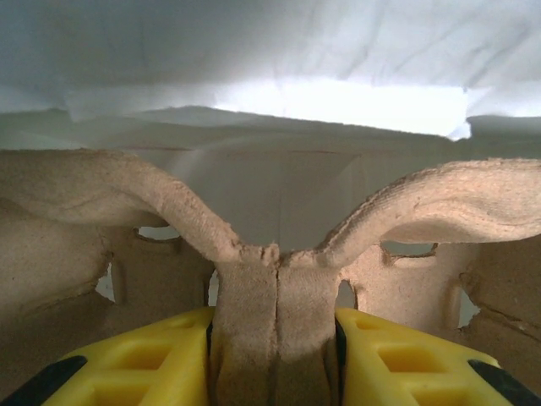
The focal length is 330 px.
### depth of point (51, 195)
0.074 m.

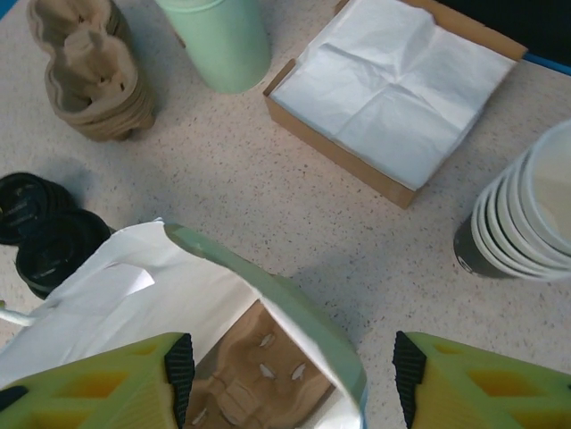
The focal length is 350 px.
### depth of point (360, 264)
0.389 m.

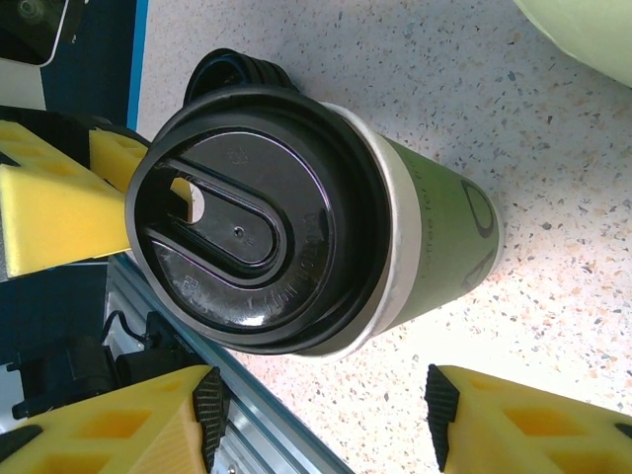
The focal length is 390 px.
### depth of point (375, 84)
0.245 m.

